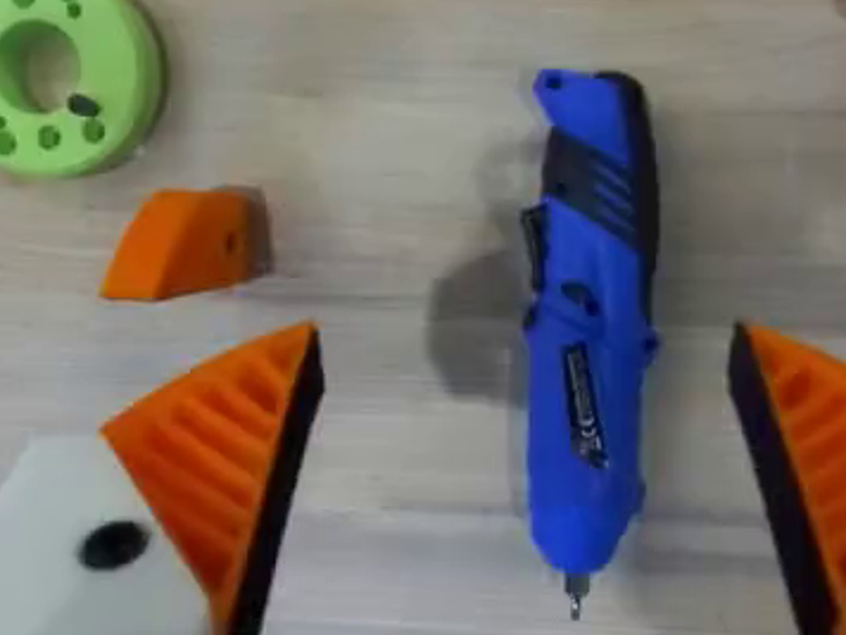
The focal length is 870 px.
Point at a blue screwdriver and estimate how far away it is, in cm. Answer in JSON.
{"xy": [590, 222], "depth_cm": 33.7}
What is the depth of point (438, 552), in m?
0.393
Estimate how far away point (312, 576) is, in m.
0.397
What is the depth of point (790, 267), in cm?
37.3
